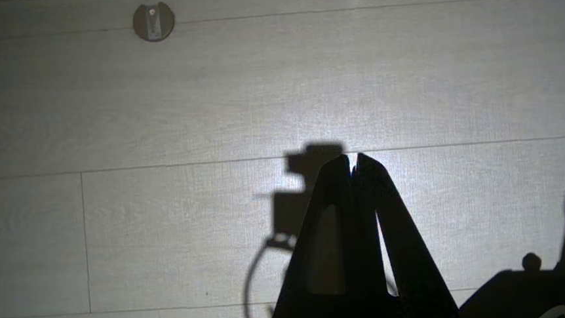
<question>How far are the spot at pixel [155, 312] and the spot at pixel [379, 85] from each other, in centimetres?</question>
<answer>I'd say 44.3 cm.</answer>
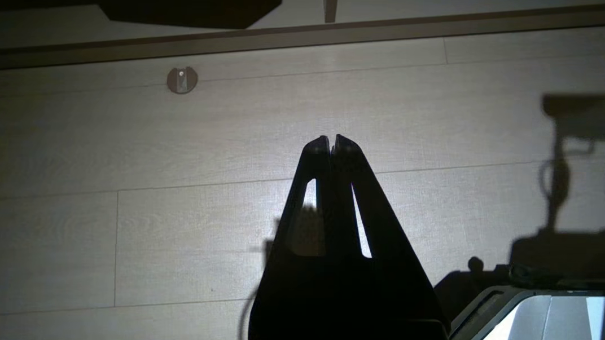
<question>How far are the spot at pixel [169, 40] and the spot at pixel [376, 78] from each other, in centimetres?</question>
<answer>I'd say 38.1 cm.</answer>
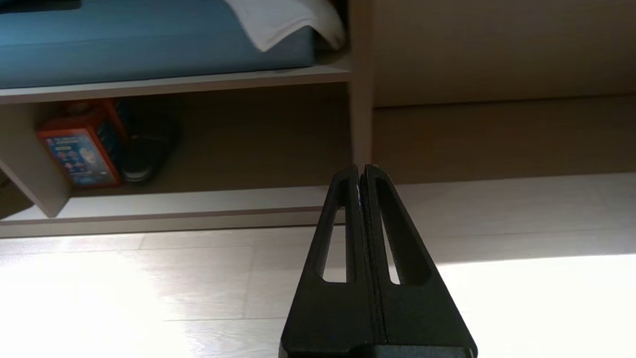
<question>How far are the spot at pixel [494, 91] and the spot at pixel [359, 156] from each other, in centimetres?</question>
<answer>I'd say 74.2 cm.</answer>
